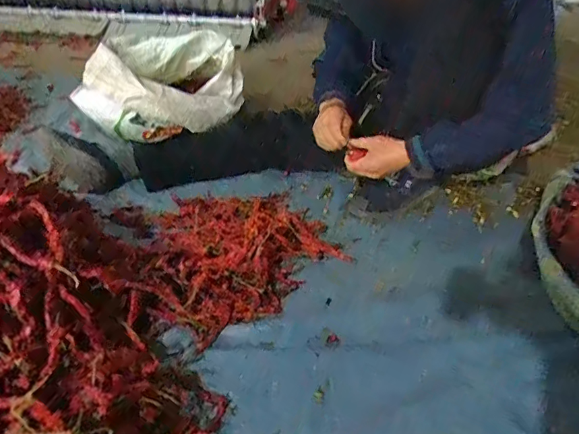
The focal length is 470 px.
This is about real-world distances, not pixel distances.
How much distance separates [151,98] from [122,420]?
2.935ft

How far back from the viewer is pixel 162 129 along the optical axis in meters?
1.324

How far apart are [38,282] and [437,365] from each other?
569mm

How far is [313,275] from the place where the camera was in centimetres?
86.9

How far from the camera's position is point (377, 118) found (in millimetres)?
1259

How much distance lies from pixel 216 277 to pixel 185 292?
0.188 ft

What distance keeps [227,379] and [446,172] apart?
698mm

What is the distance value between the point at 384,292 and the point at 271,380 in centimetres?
26.3

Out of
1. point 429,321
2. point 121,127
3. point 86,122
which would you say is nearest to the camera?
point 429,321

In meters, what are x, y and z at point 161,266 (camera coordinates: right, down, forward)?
(-0.228, 0.088, 0.837)

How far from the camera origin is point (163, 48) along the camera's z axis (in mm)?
1326

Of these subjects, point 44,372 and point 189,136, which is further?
point 189,136

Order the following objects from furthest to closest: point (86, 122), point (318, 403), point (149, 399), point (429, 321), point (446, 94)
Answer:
point (86, 122), point (446, 94), point (429, 321), point (318, 403), point (149, 399)

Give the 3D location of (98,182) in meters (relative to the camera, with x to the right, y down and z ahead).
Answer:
(-0.465, -0.083, 1.147)

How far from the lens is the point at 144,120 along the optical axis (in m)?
1.298

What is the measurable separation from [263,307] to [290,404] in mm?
179

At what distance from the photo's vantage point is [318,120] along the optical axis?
1029 mm

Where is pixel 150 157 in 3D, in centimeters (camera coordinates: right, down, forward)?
(-40.6, -17.4, 137.5)

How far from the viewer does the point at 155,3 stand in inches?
100.12

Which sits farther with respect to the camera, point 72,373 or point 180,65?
point 180,65

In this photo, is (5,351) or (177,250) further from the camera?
(177,250)

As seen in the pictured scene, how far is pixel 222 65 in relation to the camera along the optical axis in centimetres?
136.6

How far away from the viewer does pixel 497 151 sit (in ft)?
3.388
